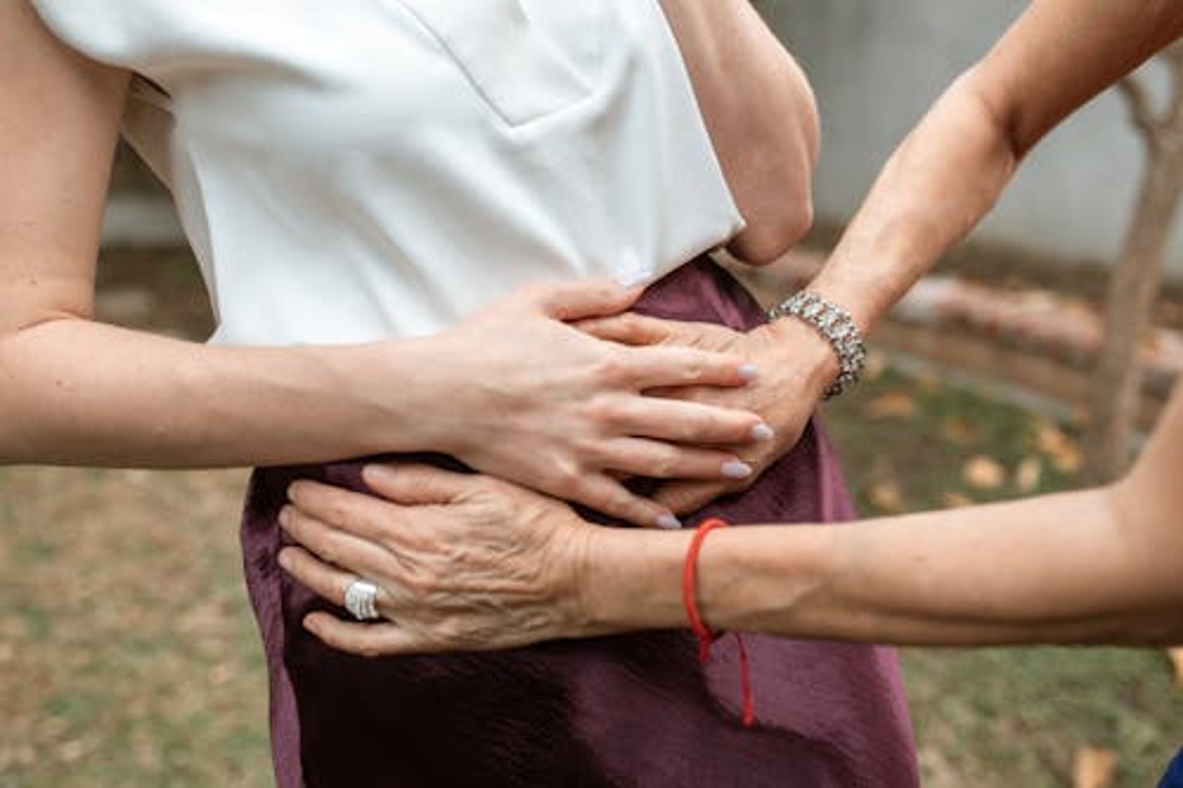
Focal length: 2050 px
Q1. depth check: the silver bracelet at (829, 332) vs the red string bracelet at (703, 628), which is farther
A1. silver bracelet

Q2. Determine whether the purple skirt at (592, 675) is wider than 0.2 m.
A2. yes

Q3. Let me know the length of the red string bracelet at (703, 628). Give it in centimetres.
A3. 9.1

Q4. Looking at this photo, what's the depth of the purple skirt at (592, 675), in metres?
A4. 0.994

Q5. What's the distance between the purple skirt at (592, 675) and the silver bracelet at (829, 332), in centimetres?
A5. 23.0

